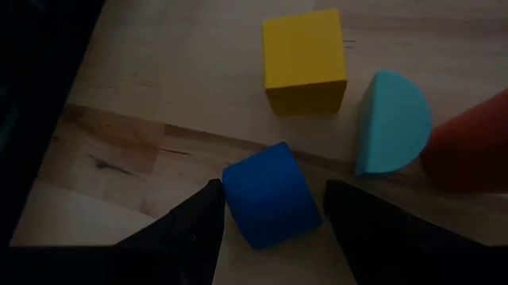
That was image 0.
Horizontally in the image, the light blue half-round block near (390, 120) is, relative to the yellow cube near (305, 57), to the right.
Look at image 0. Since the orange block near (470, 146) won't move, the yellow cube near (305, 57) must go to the right in the image to meet it.
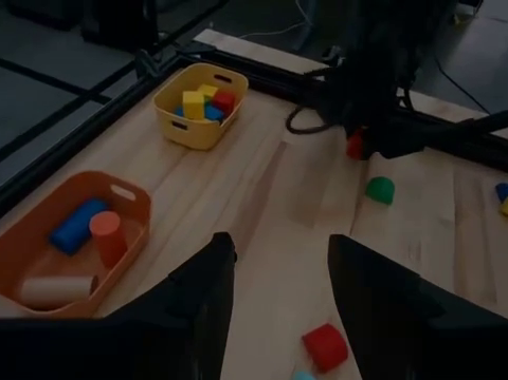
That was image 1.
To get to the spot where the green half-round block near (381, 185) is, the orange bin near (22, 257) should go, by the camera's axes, 413 millimeters right, 76 millimeters up and 150 millimeters forward.
